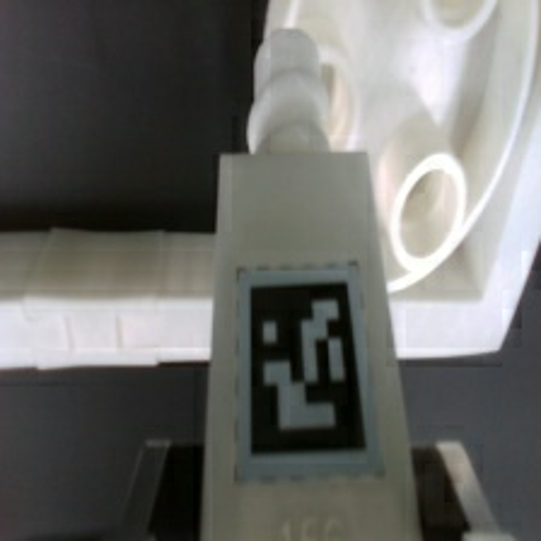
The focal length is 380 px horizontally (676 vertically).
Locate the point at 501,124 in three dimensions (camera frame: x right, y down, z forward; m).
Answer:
(0.094, -0.033, 0.158)

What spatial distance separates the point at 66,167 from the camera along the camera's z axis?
0.549ft

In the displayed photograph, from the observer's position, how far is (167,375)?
0.215 meters

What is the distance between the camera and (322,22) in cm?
15.0

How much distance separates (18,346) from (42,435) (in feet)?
0.246

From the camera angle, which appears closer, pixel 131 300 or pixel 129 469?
pixel 131 300

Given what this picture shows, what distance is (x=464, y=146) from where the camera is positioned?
17.5 cm

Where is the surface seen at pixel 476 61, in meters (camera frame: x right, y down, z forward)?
(0.086, -0.049, 0.163)

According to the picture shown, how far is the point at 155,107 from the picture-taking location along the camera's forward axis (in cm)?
16.3

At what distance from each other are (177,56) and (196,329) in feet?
0.214

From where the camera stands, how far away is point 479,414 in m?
0.260

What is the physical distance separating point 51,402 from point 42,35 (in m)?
0.117

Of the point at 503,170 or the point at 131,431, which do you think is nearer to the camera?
the point at 503,170

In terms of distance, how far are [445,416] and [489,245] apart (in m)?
0.100

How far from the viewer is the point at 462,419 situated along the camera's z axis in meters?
0.259

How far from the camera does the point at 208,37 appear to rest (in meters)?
0.156

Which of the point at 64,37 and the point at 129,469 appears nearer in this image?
the point at 64,37

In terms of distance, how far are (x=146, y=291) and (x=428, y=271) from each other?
4.86 inches

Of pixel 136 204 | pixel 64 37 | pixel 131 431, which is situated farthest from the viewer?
pixel 131 431

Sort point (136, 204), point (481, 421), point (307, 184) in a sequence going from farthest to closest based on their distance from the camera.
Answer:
point (481, 421) > point (136, 204) > point (307, 184)

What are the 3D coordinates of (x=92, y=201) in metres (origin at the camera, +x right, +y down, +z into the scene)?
(-0.082, -0.017, 0.174)

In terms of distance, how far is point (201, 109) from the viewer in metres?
0.166

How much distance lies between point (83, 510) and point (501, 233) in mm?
254
